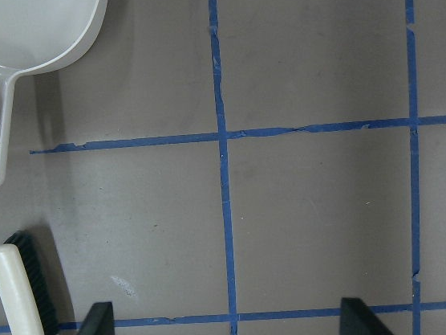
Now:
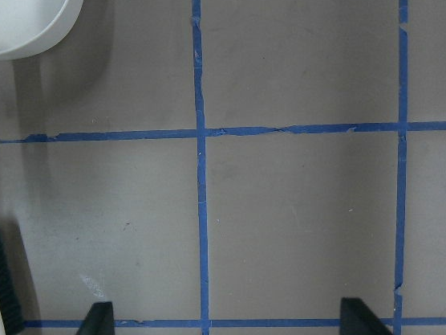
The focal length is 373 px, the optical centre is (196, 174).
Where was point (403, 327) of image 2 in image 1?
[422, 312]
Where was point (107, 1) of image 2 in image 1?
[127, 14]
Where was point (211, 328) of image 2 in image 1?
[239, 322]
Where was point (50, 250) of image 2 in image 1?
[81, 254]
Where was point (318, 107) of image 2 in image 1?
[332, 106]
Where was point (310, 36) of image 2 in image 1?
[323, 39]
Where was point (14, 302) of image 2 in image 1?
[50, 306]
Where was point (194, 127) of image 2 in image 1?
[215, 130]
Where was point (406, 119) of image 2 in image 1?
[416, 114]
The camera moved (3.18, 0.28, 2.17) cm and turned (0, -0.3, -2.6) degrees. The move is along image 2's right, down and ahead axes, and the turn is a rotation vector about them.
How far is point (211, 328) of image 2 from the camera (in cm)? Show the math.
Match in image 1: (239, 322)
Lens distortion: small
With the camera's turn undone = (239, 322) rotated by (0, 0.3, 2.6) degrees = (234, 324)
Parallax in x = 234 - 211 = 23 px
Pixels from centre = 234 - 196 = 38 px
Depth = (focal length * move right - pixels from centre * move ahead) / parallax = (373 * 3.18 - 38 * 2.17) / 23 = (1186.14 - 82.46) / 23 = 1103.68 / 23 = 48.0 cm
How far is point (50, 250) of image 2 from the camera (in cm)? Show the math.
Match in image 1: (81, 254)
Lens distortion: small
With the camera's turn undone = (81, 254) rotated by (0, 0.3, 2.6) degrees = (80, 249)
Parallax in x = 80 - 50 = 30 px
Pixels from centre = 80 - 196 = -116 px
Depth = (focal length * move right - pixels from centre * move ahead) / parallax = (373 * 3.18 - (-116) * 2.17) / 30 = (1186.14 - (-251.72)) / 30 = 1437.86 / 30 = 47.9 cm
